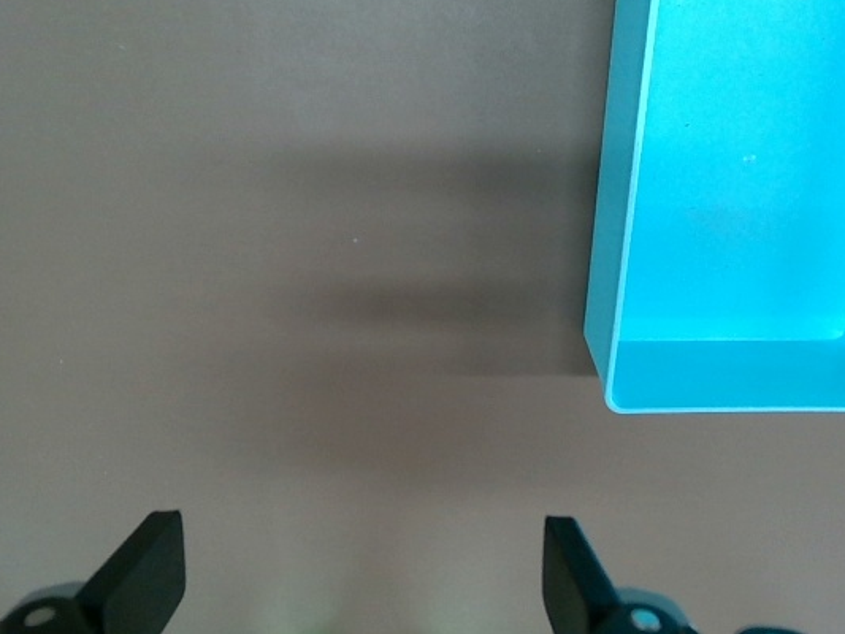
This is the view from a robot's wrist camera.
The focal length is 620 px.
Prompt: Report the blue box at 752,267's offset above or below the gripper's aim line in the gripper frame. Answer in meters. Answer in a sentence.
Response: The up/down offset of the blue box at 752,267 from the tool axis, in the gripper's own frame, is 0.055 meters up.

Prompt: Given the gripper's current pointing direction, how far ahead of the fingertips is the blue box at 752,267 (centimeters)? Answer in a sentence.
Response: The remaining forward travel before the fingers are even with the blue box at 752,267 is 33.4 centimeters.

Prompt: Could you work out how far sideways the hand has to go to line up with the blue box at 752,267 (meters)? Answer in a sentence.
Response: The lateral shift required before the jaws line up with the blue box at 752,267 is 0.290 meters right.

